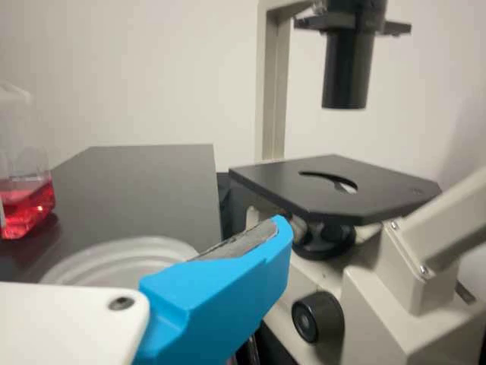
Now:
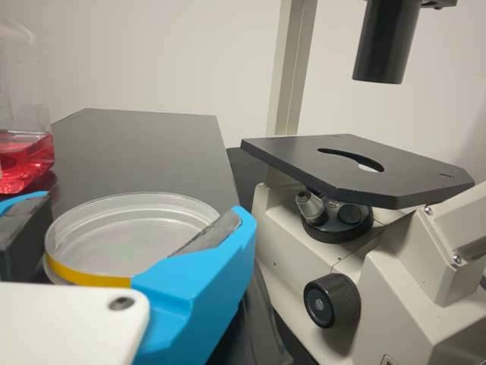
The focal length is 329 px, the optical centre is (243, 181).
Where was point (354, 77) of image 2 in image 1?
[323, 105]
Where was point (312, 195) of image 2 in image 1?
[294, 217]
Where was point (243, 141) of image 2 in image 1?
[230, 169]
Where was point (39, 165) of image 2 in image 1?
[40, 209]
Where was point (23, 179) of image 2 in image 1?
[26, 223]
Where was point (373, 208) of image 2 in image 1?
[353, 225]
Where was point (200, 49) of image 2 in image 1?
[196, 81]
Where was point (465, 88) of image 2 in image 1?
[443, 101]
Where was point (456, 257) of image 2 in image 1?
[423, 269]
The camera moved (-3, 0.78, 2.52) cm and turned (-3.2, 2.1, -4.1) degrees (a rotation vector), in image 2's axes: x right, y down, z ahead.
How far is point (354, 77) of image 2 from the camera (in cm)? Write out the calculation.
In image 1: (323, 105)
Lens distortion: small
Corrected for the turn = (323, 105) rotated by (3.2, -2.1, 4.1) degrees = (317, 92)
Disparity in x = 317 - 354 = -37 px
Pixels from centre = 317 - 243 = 74 px
Depth = (focal length × move right - pixels from centre × move ahead) / disparity = (329 × (-3) - 74 × 2.52) / (-37) = (-987 - 186.48) / (-37) = -1173.48 / (-37) = 31.7 cm
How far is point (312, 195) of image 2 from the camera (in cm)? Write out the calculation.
In image 1: (294, 217)
Lens distortion: small
Corrected for the turn = (294, 217) rotated by (3.2, -2.1, 4.1) degrees = (279, 201)
Disparity in x = 279 - 312 = -33 px
Pixels from centre = 279 - 243 = 36 px
Depth = (focal length × move right - pixels from centre × move ahead) / disparity = (329 × (-3) - 36 × 2.52) / (-33) = (-987 - 90.72) / (-33) = -1077.72 / (-33) = 32.7 cm
